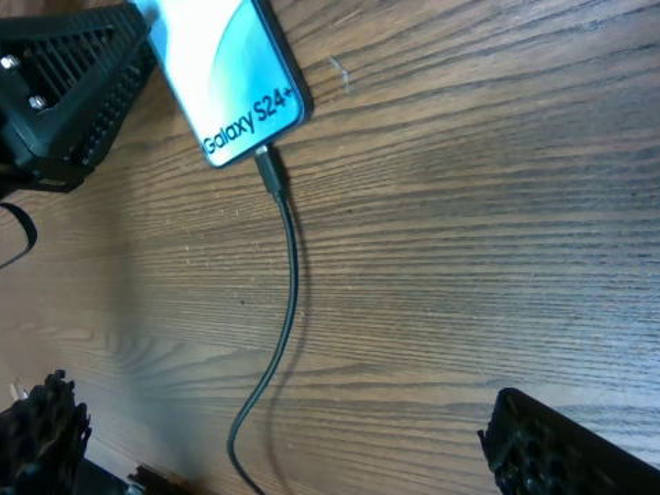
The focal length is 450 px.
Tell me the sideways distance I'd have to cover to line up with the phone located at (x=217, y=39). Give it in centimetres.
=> Close to 4 cm left.
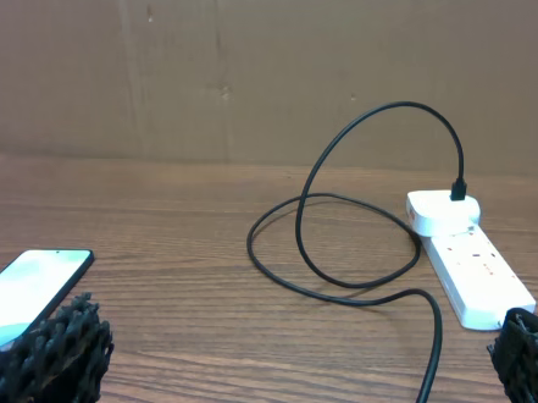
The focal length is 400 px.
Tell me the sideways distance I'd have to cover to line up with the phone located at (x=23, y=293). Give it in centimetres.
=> Close to 26 cm left.
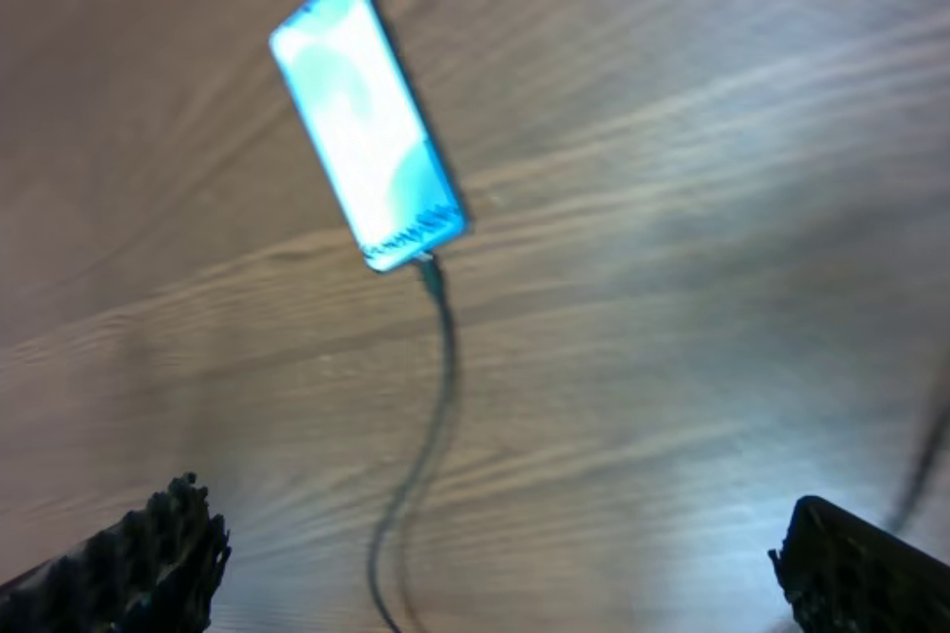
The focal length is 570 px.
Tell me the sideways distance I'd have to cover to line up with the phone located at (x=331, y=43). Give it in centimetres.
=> Close to 10 cm left.
